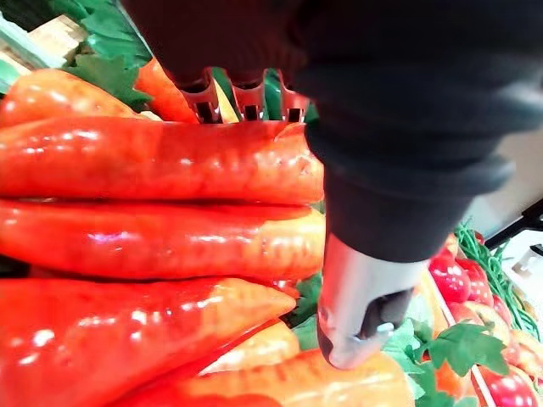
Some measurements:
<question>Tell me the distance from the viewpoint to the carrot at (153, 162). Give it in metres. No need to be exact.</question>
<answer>0.10 metres</answer>
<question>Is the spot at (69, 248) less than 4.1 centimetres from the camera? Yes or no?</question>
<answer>no</answer>
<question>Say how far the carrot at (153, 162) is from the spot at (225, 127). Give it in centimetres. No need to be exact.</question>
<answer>4 centimetres</answer>
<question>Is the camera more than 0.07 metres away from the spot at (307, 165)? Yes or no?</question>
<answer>yes</answer>
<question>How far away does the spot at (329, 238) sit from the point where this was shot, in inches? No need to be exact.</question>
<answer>3 inches</answer>
